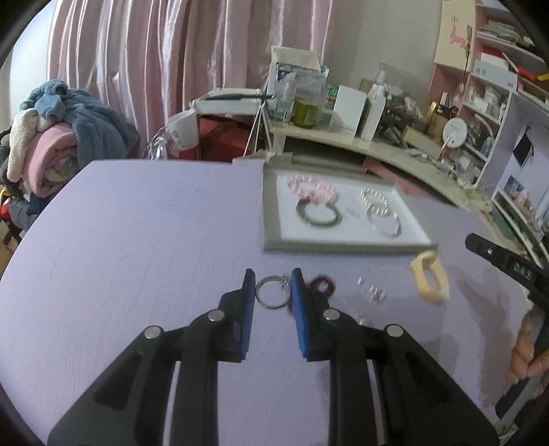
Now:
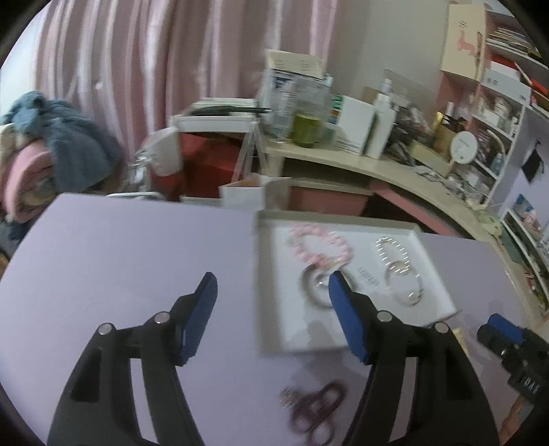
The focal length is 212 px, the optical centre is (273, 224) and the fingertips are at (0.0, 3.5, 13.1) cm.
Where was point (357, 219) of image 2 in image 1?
[344, 173]
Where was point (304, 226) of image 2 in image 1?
[300, 176]
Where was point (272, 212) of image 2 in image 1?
[274, 163]
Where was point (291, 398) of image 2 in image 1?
[290, 281]
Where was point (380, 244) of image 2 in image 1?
[364, 194]
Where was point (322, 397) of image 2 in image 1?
[315, 287]
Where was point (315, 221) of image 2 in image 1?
[308, 172]
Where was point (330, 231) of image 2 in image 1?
[321, 180]
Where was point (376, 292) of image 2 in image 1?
[358, 222]
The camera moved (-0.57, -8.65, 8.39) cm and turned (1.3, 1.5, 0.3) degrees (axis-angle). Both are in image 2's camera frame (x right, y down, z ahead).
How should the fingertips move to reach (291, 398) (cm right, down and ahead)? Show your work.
Same point in image 1: (290, 281)
Lens distortion: too large to triangulate
Depth ≈ 14.2 cm
Right of the camera ≈ 1.6 cm
Down from the camera ≈ 15.7 cm
Offset = (right, down, depth) - fingertips = (1.6, 15.7, 14.2) - (0.0, 3.5, 13.1) = (1.6, 12.2, 1.1) cm
Between the fingers? no
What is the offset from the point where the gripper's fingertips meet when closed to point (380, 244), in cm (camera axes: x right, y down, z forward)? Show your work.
Same point in image 1: (364, 194)
Lens distortion: too large to triangulate
Depth ≈ 31.1 cm
Right of the camera ≈ 17.4 cm
Down from the camera ≈ 3.2 cm
Offset = (right, down, depth) - fingertips = (17.4, 3.2, 31.1) - (0.0, 3.5, 13.1) = (17.4, -0.3, 18.0) cm
Between the fingers? no
